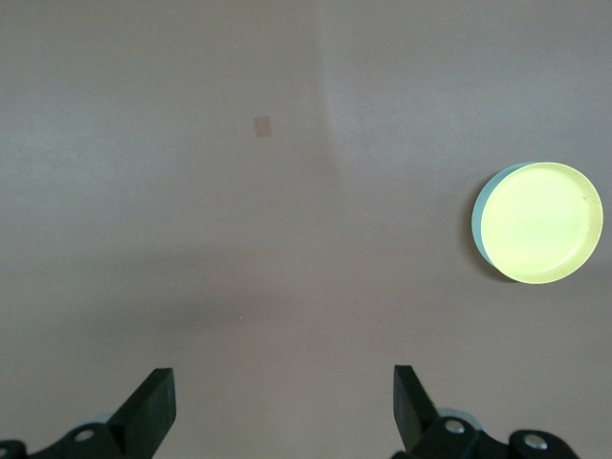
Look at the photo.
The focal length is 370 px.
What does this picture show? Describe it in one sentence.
A round yellow-green dish sits on top of a light blue one at the right, with two dark gripper fingers at the bottom of the view.

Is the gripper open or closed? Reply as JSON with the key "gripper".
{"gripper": "open"}

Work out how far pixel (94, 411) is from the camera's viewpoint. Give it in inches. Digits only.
24.6

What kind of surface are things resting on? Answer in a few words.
A plain, smooth greyish surface

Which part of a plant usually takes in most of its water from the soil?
The roots

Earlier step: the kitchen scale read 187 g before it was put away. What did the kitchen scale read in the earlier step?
The kitchen scale read 187 g.

